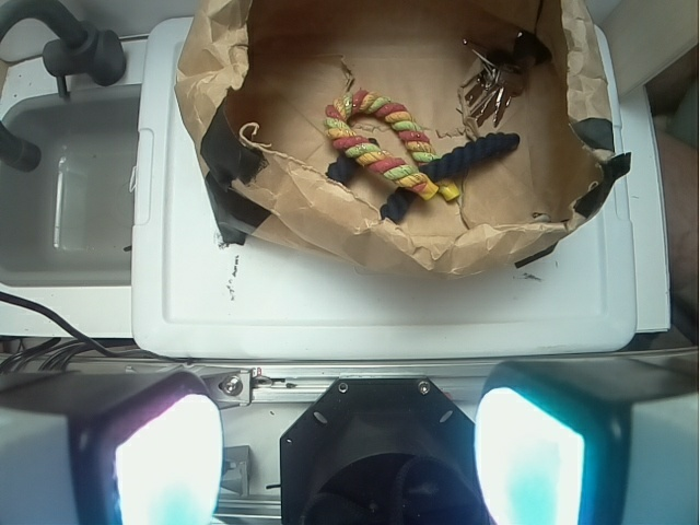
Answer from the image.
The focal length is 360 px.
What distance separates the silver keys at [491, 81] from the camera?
about 0.287 m
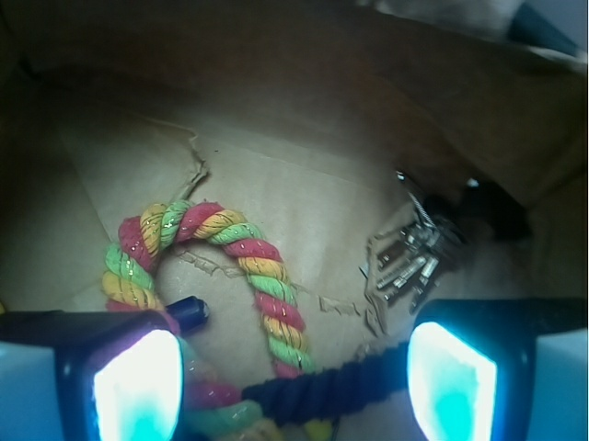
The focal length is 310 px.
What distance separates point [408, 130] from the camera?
about 0.148 m
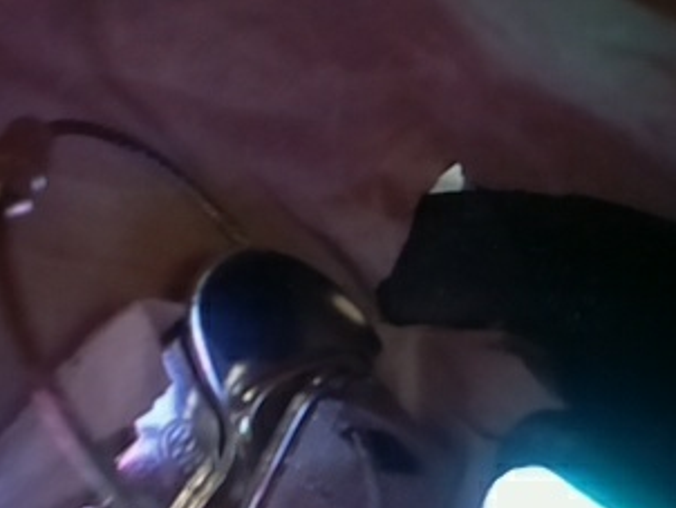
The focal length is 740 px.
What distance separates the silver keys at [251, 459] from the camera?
about 0.078 m
